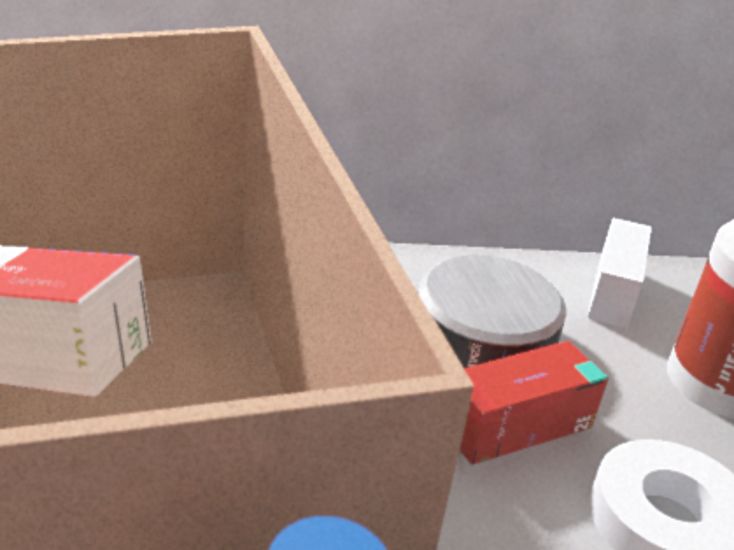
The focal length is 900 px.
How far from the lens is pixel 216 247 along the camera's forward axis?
1.889 feet

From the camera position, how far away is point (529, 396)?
0.474 metres

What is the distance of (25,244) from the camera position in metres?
0.529

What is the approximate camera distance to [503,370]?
19.22 inches

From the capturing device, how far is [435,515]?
12.20 inches

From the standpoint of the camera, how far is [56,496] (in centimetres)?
25.2

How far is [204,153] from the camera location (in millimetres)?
532

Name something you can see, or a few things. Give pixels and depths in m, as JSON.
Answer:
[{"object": "box", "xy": [529, 400], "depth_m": 0.473}]
